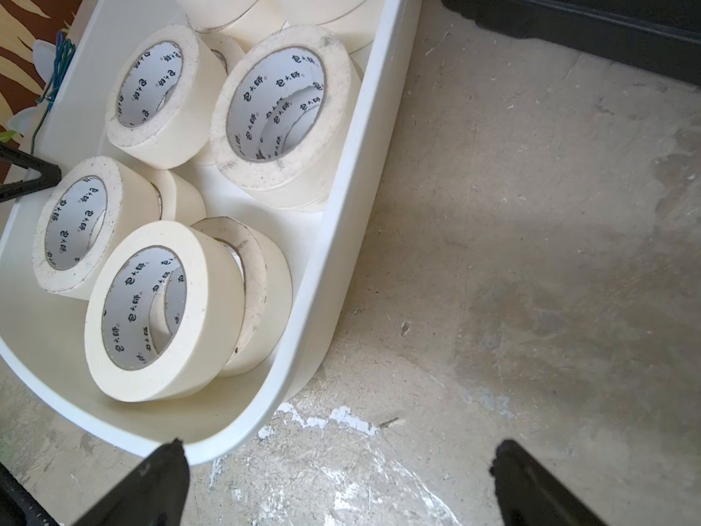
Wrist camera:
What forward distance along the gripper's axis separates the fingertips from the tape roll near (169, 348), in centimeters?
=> The tape roll near (169, 348) is 10.9 centimeters ahead.
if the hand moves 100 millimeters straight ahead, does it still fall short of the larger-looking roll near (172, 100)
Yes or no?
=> yes
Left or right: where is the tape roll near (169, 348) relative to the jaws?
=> Left, no doubt.
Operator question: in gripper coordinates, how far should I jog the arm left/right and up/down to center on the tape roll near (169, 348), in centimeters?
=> In the tool frame, pointing the fingers straight at the tape roll near (169, 348) calls for a shift of 10.6 centimeters to the left and 5.2 centimeters down.
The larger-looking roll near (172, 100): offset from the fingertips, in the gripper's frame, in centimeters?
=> Shift 13.4 centimeters to the left, 7.6 centimeters up and 24.0 centimeters forward.
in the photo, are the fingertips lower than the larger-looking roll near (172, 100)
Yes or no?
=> Yes.
